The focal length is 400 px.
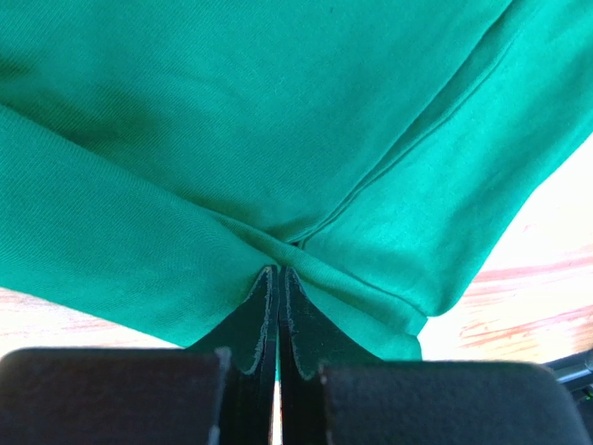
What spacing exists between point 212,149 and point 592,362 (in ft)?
1.484

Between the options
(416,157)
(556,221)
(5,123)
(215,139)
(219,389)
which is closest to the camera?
(219,389)

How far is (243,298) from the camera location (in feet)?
0.476

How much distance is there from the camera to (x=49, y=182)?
0.349ft

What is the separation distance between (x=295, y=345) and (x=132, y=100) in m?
0.085

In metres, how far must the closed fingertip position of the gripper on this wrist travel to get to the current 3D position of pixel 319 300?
0.031

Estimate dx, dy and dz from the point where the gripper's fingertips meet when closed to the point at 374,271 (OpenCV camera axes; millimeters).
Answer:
(42, 2, 35)

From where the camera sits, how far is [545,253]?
0.259 m

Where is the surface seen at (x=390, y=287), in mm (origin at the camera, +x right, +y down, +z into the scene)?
(44, 30, 189)

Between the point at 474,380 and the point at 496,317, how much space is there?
284mm

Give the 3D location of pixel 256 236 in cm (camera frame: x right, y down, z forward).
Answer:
(-1.5, 0.5, 14.9)

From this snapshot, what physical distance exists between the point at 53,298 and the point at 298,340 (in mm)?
89

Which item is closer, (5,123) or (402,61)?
(5,123)

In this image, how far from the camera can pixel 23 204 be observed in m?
0.105

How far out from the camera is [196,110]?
123 millimetres

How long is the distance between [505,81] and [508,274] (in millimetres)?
136

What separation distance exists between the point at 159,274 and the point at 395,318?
0.386ft

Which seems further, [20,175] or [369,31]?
[369,31]

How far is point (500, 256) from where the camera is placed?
23.9 cm

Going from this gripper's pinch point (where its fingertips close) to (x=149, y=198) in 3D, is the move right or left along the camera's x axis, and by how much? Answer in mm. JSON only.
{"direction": "left", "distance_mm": 39}

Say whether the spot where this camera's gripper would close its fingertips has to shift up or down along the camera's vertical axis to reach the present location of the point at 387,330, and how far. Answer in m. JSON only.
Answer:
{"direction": "down", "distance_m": 0.032}

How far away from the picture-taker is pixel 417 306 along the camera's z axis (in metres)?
0.203

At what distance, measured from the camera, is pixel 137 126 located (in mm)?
119

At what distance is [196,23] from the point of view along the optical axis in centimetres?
11.0

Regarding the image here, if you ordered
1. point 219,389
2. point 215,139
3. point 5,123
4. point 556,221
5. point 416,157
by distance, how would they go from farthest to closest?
point 556,221 > point 416,157 > point 215,139 > point 5,123 > point 219,389

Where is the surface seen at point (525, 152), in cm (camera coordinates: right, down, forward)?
(10.3, -3.1, 18.4)

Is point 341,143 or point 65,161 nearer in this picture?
point 65,161
